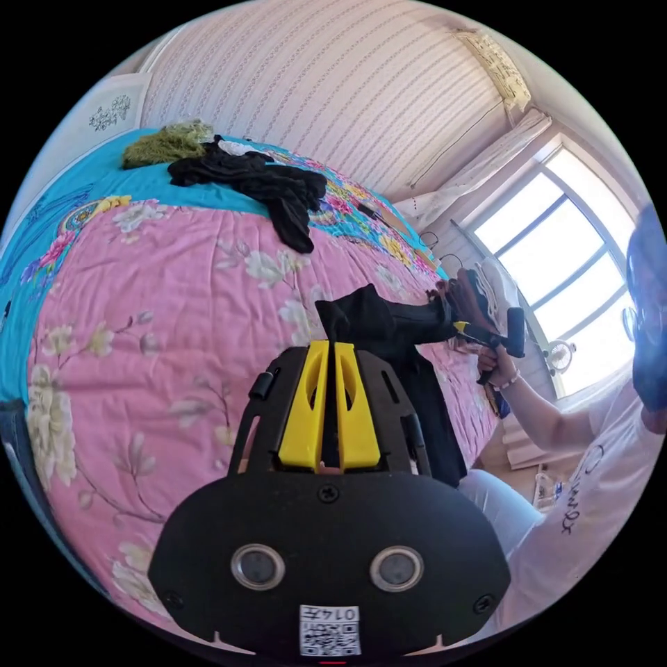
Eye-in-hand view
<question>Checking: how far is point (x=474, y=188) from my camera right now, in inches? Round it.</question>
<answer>56</answer>
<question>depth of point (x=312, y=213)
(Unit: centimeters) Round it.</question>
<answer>72</answer>
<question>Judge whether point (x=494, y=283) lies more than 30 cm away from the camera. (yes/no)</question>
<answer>yes</answer>
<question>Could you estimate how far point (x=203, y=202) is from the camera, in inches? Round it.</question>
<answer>17</answer>
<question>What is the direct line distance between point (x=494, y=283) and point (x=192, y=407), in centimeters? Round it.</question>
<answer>105</answer>
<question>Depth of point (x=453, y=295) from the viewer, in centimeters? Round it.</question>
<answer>82</answer>
